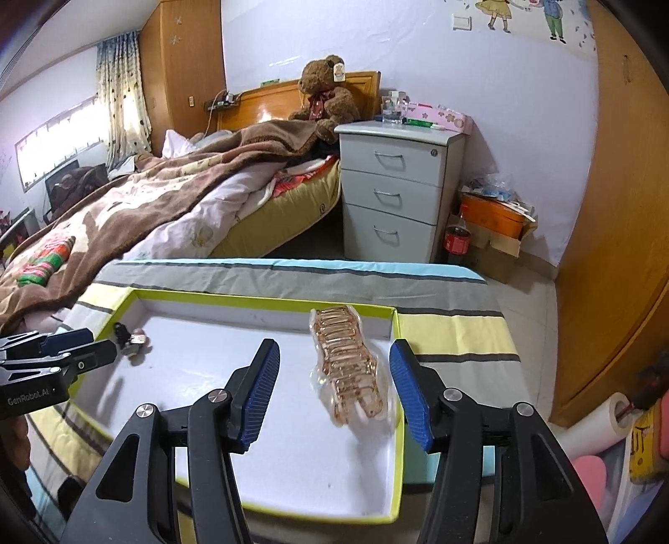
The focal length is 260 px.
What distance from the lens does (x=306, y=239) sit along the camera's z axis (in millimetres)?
1242

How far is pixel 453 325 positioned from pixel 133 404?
0.30m

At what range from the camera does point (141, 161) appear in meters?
1.39

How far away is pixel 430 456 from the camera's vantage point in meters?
0.13

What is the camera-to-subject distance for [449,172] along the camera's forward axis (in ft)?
2.50

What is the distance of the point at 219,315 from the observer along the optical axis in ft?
0.74

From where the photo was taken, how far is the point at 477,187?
0.96 metres

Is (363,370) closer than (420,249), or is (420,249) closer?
(363,370)

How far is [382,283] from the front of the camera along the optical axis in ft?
0.87

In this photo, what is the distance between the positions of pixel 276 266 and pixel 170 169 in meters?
1.25

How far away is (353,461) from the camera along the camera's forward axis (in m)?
0.14

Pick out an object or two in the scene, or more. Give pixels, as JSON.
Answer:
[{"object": "clear bag", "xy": [347, 368]}]

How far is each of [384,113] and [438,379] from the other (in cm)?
106.2

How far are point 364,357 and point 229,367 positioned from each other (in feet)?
0.38

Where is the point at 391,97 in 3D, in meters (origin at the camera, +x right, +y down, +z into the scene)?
(0.278, -0.858, 0.957)

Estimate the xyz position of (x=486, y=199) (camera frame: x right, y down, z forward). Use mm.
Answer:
(640, -339, 892)

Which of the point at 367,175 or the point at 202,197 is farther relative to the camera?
the point at 367,175

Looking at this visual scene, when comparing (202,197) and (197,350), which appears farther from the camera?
(202,197)
